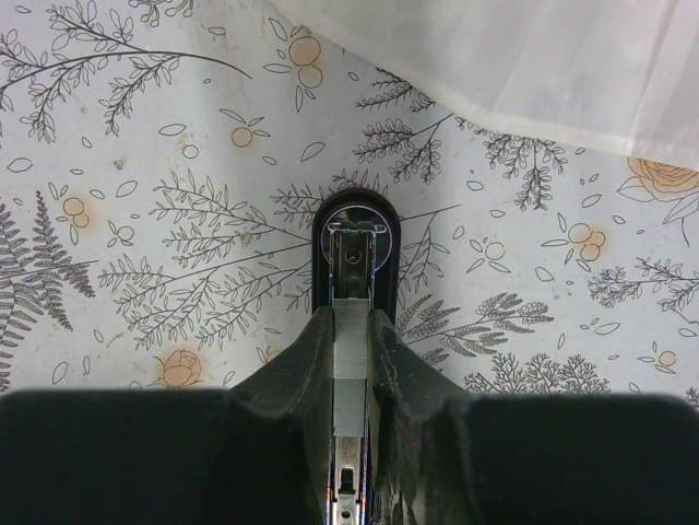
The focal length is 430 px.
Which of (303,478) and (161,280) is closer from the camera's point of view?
(303,478)

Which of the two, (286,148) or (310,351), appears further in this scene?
(286,148)

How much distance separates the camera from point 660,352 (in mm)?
190

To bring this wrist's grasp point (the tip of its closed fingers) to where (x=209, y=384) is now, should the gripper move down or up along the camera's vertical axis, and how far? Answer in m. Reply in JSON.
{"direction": "down", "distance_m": 0.034}

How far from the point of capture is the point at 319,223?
168 millimetres

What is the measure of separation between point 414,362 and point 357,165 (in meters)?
0.104

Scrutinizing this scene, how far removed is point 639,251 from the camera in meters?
0.182

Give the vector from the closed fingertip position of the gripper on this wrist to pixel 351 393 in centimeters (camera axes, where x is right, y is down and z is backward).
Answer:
(0.0, 3.0, -1.4)

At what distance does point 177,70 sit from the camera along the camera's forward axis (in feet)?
0.559

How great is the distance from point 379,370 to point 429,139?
4.39 inches

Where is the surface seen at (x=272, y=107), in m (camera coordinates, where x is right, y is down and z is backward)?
(-0.033, -0.065, -0.173)

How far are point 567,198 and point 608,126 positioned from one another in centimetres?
3.2

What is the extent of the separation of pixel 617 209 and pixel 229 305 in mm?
171

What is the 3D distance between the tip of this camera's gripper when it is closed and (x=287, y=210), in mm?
59

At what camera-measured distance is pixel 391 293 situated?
0.576ft

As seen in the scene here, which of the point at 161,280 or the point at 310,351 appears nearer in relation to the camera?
the point at 310,351

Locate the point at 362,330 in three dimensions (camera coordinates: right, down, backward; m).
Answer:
(0.003, 0.023, -0.156)

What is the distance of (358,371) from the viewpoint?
16.1cm

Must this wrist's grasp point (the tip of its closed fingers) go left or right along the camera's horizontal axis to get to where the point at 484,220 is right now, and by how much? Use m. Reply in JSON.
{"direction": "right", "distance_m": 0.056}

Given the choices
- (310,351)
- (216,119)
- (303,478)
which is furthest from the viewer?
(216,119)

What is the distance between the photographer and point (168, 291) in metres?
0.186

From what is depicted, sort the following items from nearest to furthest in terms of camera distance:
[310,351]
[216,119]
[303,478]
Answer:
[303,478], [310,351], [216,119]

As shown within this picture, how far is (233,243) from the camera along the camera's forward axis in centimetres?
18.2

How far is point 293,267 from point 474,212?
3.16 inches

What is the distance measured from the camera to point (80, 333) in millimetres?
189

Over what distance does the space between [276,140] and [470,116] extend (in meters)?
0.079

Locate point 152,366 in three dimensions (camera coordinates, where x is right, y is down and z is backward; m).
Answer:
(-0.091, 0.045, -0.191)
